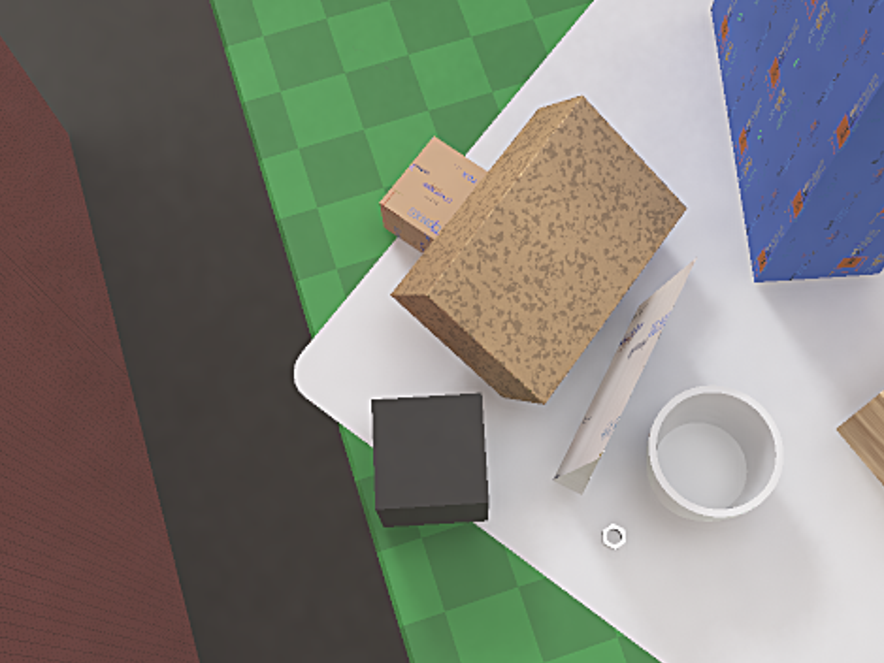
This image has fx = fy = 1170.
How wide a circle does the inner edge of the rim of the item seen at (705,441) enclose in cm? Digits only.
5

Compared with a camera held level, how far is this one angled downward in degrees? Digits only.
71

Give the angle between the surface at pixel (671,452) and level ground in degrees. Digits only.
0

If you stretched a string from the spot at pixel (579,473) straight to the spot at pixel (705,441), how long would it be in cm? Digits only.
7

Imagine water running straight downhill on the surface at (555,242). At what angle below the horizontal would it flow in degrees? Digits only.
32

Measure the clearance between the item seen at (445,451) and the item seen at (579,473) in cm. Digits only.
3

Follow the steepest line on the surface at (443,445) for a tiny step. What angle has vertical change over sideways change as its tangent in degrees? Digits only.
0

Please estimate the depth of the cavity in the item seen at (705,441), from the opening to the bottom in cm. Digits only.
4

